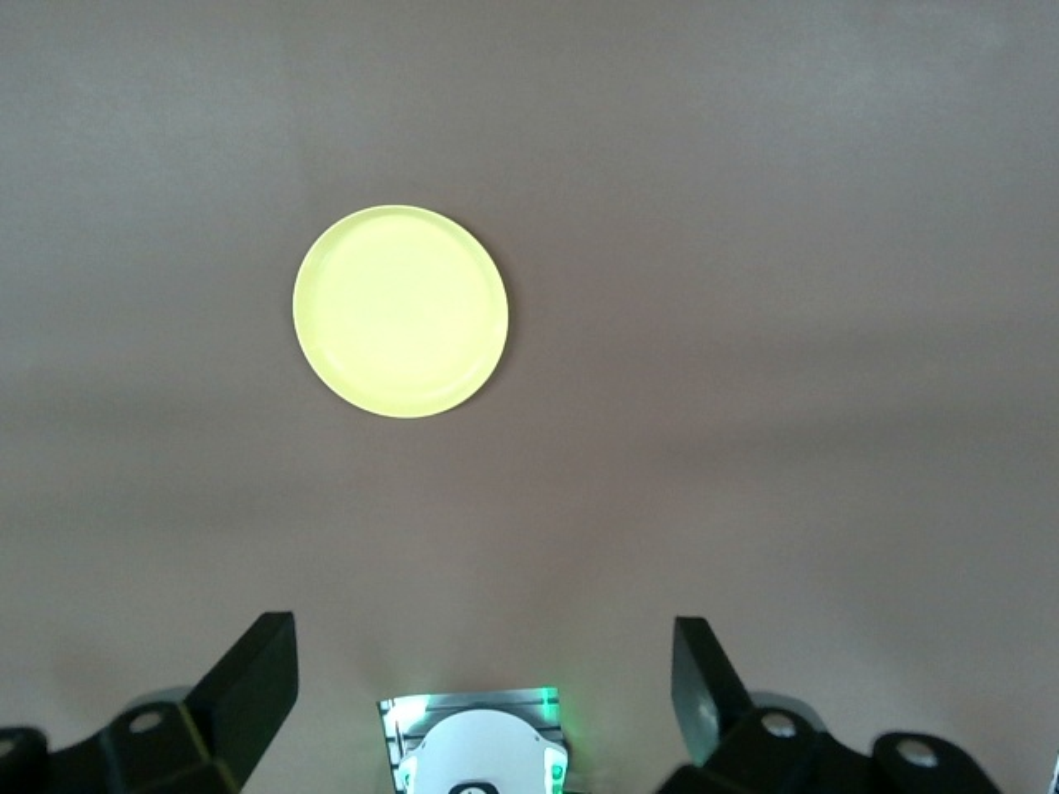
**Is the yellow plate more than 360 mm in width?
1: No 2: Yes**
1

